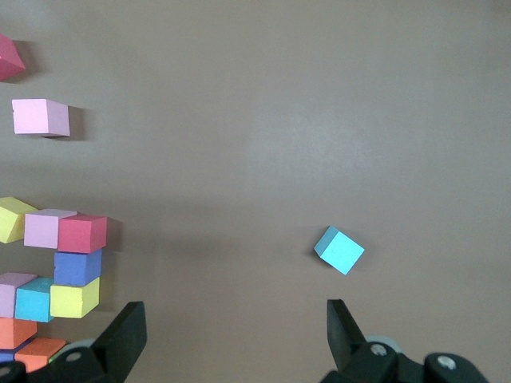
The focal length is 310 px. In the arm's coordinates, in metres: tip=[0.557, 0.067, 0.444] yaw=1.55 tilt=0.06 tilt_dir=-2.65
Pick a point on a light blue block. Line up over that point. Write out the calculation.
Light blue block: at (336, 249)
Where the gripper would land: (256, 207)
Gap right in the image ≈ 0.145 m
Gap up in the image ≈ -0.070 m
Image right, in the arm's axes = (cos(yaw), sin(yaw)) = (cos(1.55), sin(1.55)) = (0.021, 1.000)
Image up, in the arm's axes = (-sin(yaw), cos(yaw)) = (-1.000, 0.021)
Move = gap right * image right + gap up * image up = 0.145 * (0.021, 1.000) + (-0.070) * (-1.000, 0.021) = (0.073, 0.144) m
Goal = tip + move = (0.557, 0.067) + (0.073, 0.144) = (0.630, 0.211) m
Distance to move = sqrt(0.073^2 + 0.144^2) = 0.161 m
Lined up before the move (within 0.02 m)? 0.161 >= 0.02, so no
